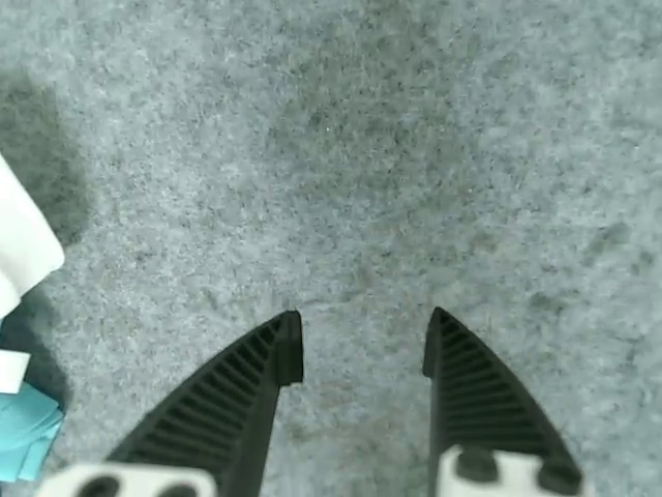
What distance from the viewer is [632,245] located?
0.169 meters

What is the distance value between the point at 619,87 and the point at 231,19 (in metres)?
0.130

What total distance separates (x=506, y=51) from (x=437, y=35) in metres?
0.023

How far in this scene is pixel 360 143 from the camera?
6.31 inches

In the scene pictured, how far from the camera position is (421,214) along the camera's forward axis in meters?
0.166

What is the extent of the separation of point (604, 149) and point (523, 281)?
0.172ft

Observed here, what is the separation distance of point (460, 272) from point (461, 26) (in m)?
0.083

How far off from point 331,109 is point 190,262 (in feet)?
0.241

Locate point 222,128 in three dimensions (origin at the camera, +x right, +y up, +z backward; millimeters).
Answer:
(-36, 41, -159)

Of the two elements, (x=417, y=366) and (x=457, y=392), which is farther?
(x=417, y=366)

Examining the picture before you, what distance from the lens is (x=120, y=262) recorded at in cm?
16.9

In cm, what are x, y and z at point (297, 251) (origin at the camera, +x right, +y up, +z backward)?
(-1.1, 0.0, -16.8)

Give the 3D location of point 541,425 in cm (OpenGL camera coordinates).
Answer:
(3.8, -3.1, -8.5)

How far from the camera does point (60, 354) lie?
0.176 m

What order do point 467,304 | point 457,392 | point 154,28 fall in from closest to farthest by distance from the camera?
1. point 457,392
2. point 154,28
3. point 467,304

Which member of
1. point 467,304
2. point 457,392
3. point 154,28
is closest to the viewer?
point 457,392

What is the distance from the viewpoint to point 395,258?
0.169 meters

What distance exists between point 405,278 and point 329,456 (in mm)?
78

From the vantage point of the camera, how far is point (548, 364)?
178 mm

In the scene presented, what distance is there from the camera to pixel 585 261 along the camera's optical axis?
170mm

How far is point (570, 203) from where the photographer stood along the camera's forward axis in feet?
0.542

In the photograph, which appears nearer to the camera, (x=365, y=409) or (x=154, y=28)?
(x=154, y=28)
